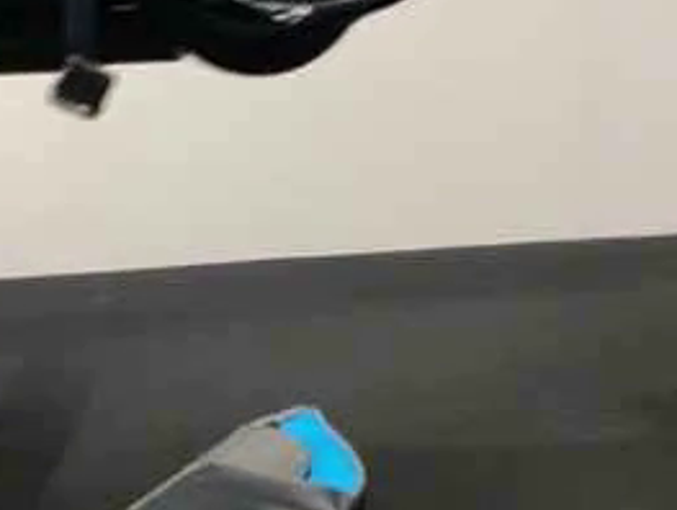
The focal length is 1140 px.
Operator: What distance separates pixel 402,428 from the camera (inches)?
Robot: 21.2 in
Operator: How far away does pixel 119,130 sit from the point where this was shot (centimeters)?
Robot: 74.4 cm
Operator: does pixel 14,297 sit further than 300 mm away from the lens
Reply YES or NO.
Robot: YES
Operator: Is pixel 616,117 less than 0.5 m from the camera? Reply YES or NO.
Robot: NO
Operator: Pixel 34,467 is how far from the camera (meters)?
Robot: 0.514 m
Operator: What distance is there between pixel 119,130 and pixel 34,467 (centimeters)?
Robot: 29.2 cm
